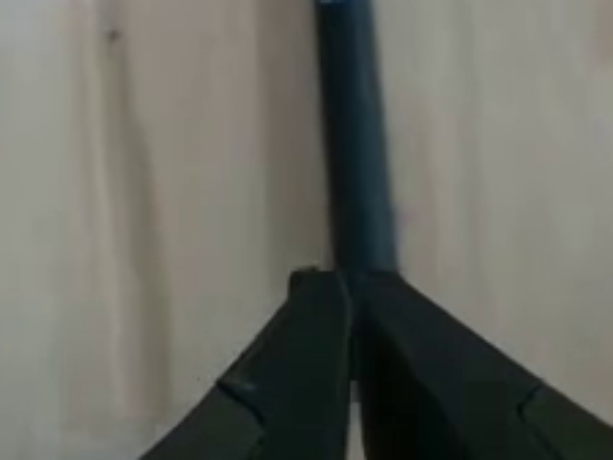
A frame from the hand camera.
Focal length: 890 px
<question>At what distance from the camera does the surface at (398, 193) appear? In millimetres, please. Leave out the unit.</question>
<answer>139</answer>
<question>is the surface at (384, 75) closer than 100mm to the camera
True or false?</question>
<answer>False</answer>
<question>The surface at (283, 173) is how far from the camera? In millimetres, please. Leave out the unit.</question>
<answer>139</answer>
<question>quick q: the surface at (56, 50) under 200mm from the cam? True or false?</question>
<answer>True</answer>
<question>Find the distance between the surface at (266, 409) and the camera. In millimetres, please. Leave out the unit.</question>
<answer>71</answer>
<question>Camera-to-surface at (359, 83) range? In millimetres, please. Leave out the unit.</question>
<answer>136</answer>
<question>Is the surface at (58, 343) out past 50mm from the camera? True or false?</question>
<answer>True</answer>
